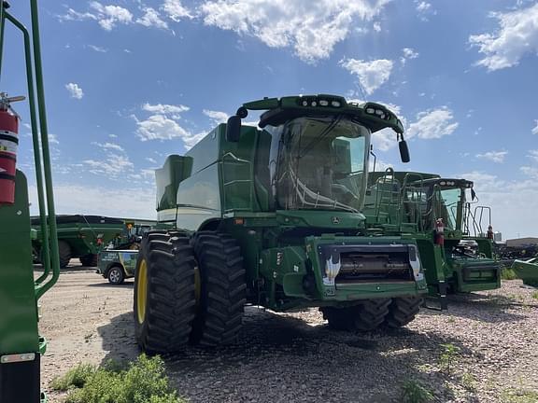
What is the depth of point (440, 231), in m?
6.02
